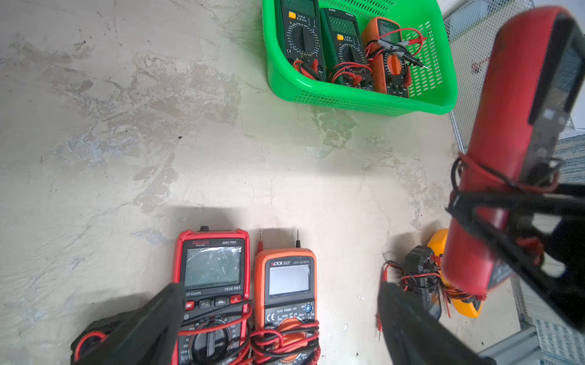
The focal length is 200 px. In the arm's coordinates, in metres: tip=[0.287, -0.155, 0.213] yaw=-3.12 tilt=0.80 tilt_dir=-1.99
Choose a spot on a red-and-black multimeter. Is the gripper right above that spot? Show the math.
Red-and-black multimeter: pixel (212, 254)
Spot straight below the gripper: (229, 256)
Offset right in the image ≈ -0.018 m
Offset up in the image ≈ 0.003 m
Image right, in the arm's axes = (cos(yaw), sin(yaw)) = (cos(-3.12), sin(-3.12)) = (-1.000, -0.022)
Image up, in the arm's axes = (-sin(yaw), cos(yaw)) = (0.022, -1.000)
Move = offset right * image right + offset up * image up = -0.018 * (-1.000, -0.022) + 0.003 * (0.022, -1.000) = (0.018, -0.003) m
Target = tip + move = (0.287, -0.155) + (0.018, -0.003) = (0.305, -0.158) m
Length of the move = sqrt(0.018^2 + (-0.003)^2) = 0.018 m
Lined up (within 0.02 m)? 0.018 < 0.02, so yes
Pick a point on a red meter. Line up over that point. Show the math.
Red meter: pixel (498, 171)
Spot straight below the gripper: (229, 256)
Offset right in the image ≈ 0.152 m
Offset up in the image ≈ 0.063 m
Image right, in the arm's axes = (cos(yaw), sin(yaw)) = (cos(-3.12), sin(-3.12)) = (-1.000, -0.022)
Image up, in the arm's axes = (-sin(yaw), cos(yaw)) = (0.022, -1.000)
Move = offset right * image right + offset up * image up = 0.152 * (-1.000, -0.022) + 0.063 * (0.022, -1.000) = (-0.151, -0.066) m
Target = tip + move = (0.287, -0.155) + (-0.151, -0.066) = (0.136, -0.221) m
Length of the move = sqrt((-0.151)^2 + (-0.066)^2) = 0.165 m
Lined up already (within 0.02 m)? 0.165 >= 0.02, so no
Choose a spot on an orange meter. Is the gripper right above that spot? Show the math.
Orange meter: pixel (285, 340)
Spot straight below the gripper: (229, 256)
Offset right in the image ≈ 0.067 m
Offset up in the image ≈ -0.087 m
Image right, in the arm's axes = (cos(yaw), sin(yaw)) = (cos(-3.12), sin(-3.12)) = (-1.000, -0.022)
Image up, in the arm's axes = (-sin(yaw), cos(yaw)) = (0.022, -1.000)
Move = offset right * image right + offset up * image up = 0.067 * (-1.000, -0.022) + (-0.087) * (0.022, -1.000) = (-0.069, 0.086) m
Target = tip + move = (0.287, -0.155) + (-0.069, 0.086) = (0.218, -0.069) m
Length of the move = sqrt((-0.069)^2 + 0.086^2) = 0.110 m
Lined up (within 0.02 m)? 0.110 >= 0.02, so no
